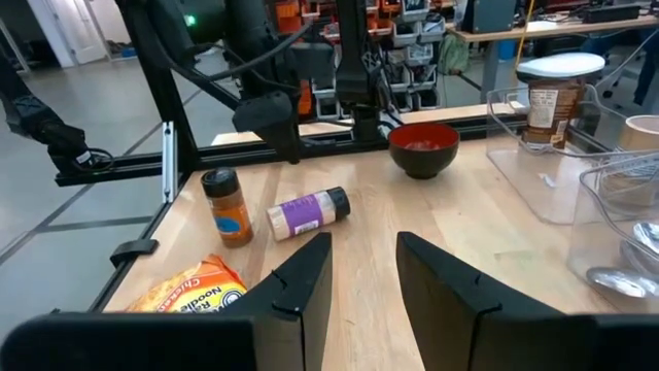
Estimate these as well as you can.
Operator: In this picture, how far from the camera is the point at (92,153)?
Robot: Roughly 0.70 metres
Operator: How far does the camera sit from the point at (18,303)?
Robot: Roughly 1.60 metres
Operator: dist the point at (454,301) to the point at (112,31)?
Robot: Roughly 6.55 metres
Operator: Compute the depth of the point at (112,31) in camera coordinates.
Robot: Roughly 5.10 metres
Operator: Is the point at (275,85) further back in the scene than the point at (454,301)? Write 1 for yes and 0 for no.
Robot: 1
